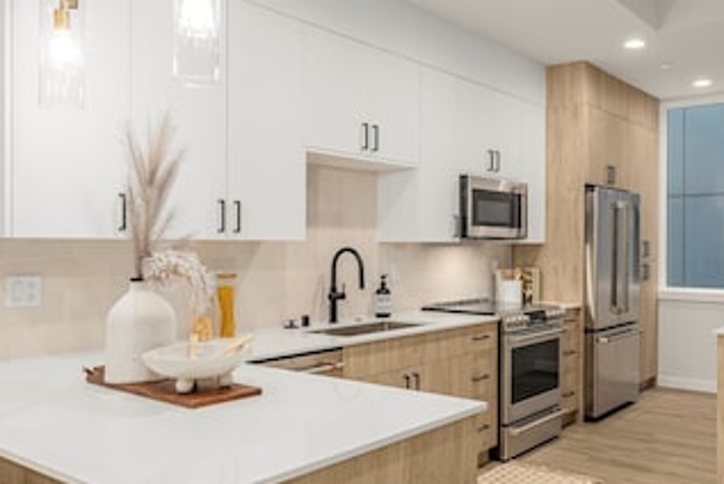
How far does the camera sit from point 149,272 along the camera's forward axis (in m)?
2.15

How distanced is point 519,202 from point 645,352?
2.18 meters

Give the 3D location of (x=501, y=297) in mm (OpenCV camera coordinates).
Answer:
(1031, 411, 5104)

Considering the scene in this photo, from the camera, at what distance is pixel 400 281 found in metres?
4.62

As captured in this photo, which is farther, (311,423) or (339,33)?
(339,33)

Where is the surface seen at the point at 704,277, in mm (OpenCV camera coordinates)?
(3140, 326, 6143)

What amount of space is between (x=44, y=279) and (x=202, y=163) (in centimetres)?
75

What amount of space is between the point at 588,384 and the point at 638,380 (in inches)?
35.0

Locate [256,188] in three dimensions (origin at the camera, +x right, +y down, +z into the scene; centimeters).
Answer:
(-45, -24, 332)

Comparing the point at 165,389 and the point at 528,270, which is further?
the point at 528,270

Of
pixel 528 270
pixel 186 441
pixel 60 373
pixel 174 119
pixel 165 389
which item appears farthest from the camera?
pixel 528 270

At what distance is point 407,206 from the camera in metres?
4.29

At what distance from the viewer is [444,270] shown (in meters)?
4.99

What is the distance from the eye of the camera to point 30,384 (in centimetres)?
234

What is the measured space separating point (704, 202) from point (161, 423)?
5793mm

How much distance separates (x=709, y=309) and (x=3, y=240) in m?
5.46

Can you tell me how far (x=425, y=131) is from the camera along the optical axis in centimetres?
428

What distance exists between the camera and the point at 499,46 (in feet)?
16.1

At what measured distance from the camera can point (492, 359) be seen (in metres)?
4.26

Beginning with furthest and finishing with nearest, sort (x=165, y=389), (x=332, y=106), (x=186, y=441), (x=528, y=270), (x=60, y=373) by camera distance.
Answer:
1. (x=528, y=270)
2. (x=332, y=106)
3. (x=60, y=373)
4. (x=165, y=389)
5. (x=186, y=441)

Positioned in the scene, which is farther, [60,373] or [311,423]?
[60,373]

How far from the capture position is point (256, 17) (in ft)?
10.9

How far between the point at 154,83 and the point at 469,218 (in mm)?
2232
